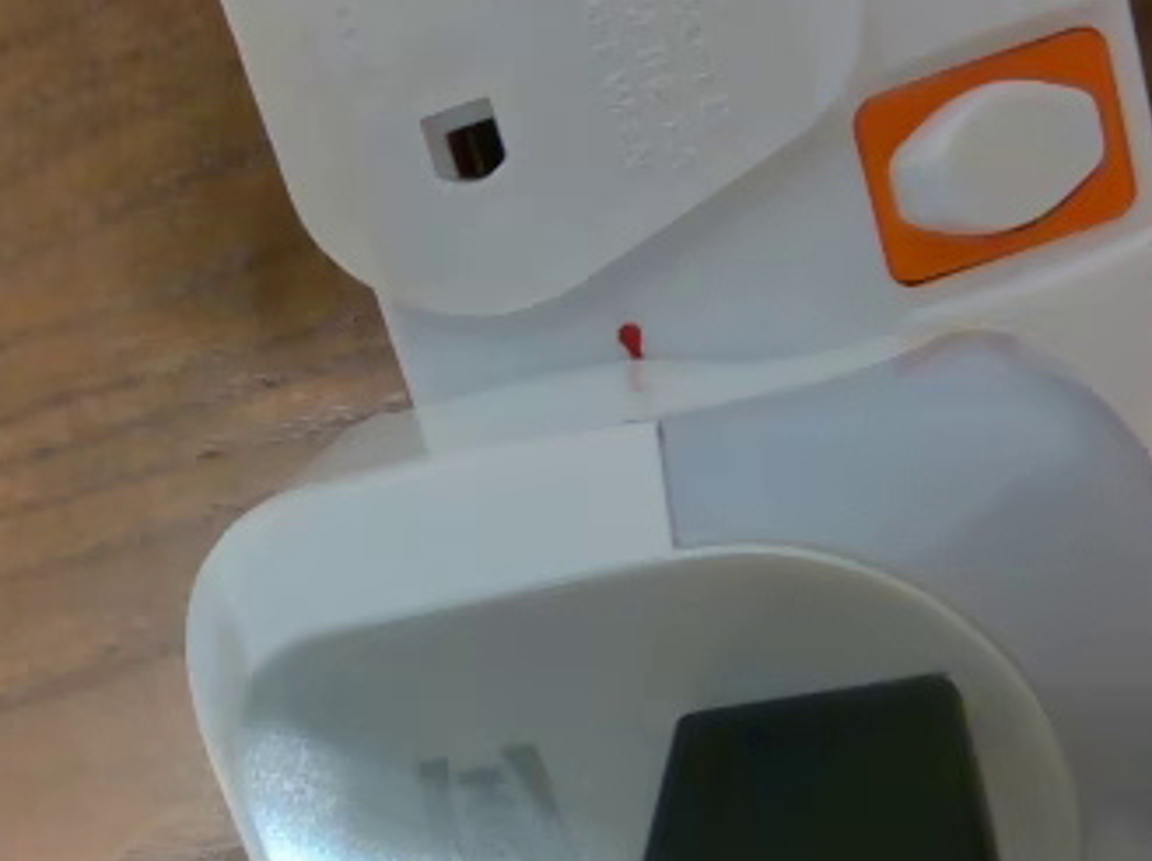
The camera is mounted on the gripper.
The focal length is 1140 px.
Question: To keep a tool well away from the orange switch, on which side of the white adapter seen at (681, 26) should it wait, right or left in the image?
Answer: left

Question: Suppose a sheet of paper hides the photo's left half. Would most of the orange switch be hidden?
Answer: no

